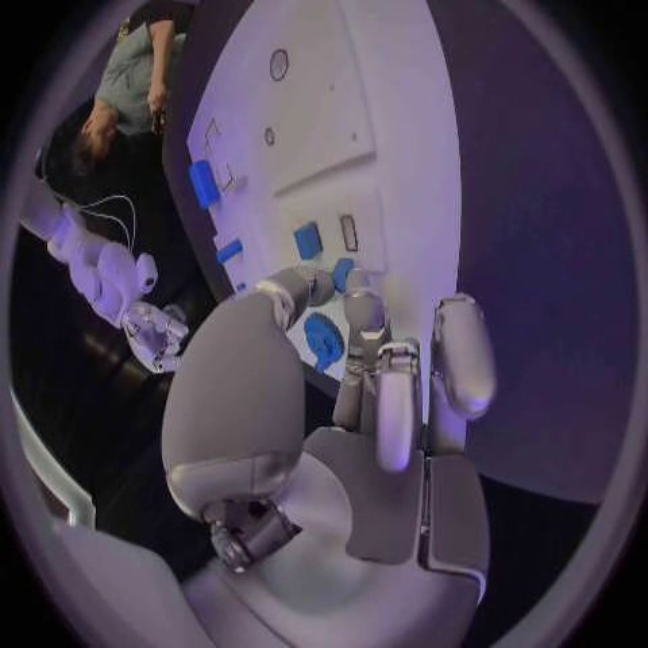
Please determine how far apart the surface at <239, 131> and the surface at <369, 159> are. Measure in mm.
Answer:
150 mm
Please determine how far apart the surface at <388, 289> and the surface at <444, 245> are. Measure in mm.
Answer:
58 mm
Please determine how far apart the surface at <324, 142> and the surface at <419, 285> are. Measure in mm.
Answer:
109 mm
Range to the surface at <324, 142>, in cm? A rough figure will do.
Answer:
11 cm
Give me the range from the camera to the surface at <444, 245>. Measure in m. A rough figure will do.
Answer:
0.10 m
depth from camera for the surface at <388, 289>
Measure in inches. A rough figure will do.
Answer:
6 in
